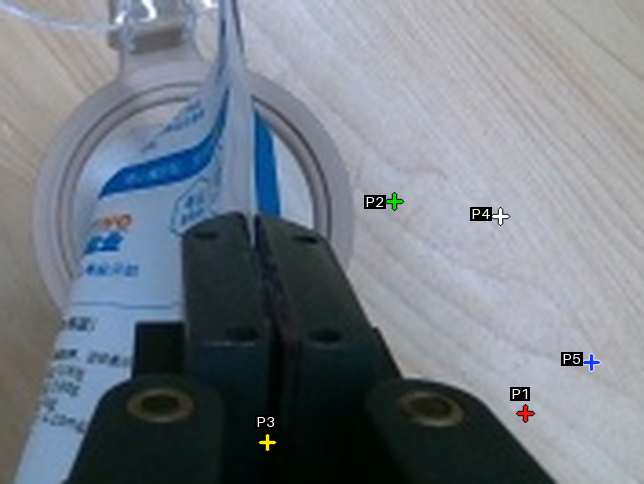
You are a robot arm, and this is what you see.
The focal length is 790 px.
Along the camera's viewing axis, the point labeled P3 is 8.7 cm out.
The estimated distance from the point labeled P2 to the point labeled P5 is 9.4 cm.
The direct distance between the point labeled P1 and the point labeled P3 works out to 23.6 cm.
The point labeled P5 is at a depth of 31.3 cm.
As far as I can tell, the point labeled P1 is 30.5 cm from the camera.
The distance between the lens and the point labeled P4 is 30.9 cm.
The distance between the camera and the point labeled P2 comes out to 30.0 cm.
